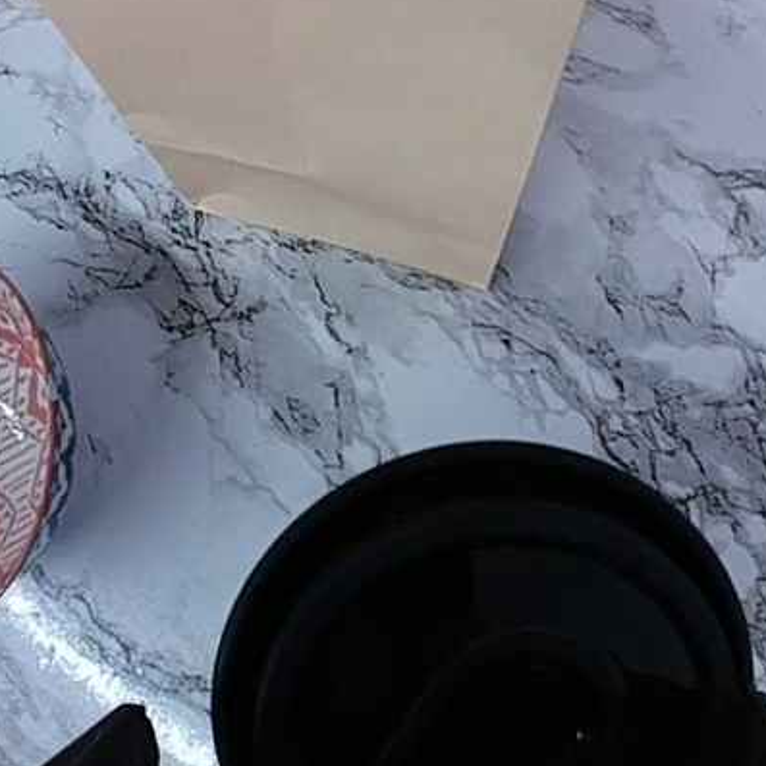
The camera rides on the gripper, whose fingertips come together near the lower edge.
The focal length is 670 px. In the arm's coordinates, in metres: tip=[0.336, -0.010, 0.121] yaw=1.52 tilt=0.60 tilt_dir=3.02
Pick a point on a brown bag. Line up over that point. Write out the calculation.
Brown bag: at (357, 101)
Where the gripper would land: (444, 750)
Error right in the picture ≈ -0.015 m
Error up in the picture ≈ 0.118 m
Picture right, in the arm's axes = (cos(yaw), sin(yaw)) = (cos(1.52), sin(1.52)) = (0.051, 0.999)
Picture up, in the arm's axes = (-sin(yaw), cos(yaw)) = (-0.999, 0.051)
Move = error right * picture right + error up * picture up = -0.015 * (0.051, 0.999) + 0.118 * (-0.999, 0.051) = (-0.119, -0.009) m
Goal = tip + move = (0.336, -0.010) + (-0.119, -0.009) = (0.217, -0.019) m
Distance to move = sqrt((-0.119)^2 + (-0.009)^2) = 0.119 m
Lined up before moving (within 0.02 m)? 0.119 >= 0.02, so no
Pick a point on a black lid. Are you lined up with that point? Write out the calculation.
Black lid: at (485, 674)
Where the gripper would land: (444, 750)
Error right in the picture ≈ 0.006 m
Error up in the picture ≈ 0.012 m
Picture right, in the arm's axes = (cos(yaw), sin(yaw)) = (cos(1.52), sin(1.52)) = (0.051, 0.999)
Picture up, in the arm's axes = (-sin(yaw), cos(yaw)) = (-0.999, 0.051)
Move = error right * picture right + error up * picture up = 0.006 * (0.051, 0.999) + 0.012 * (-0.999, 0.051) = (-0.012, 0.007) m
Goal = tip + move = (0.336, -0.010) + (-0.012, 0.007) = (0.324, -0.003) m
Distance to move = sqrt((-0.012)^2 + 0.007^2) = 0.014 m
Lined up (within 0.02 m)? 0.014 < 0.02, so yes
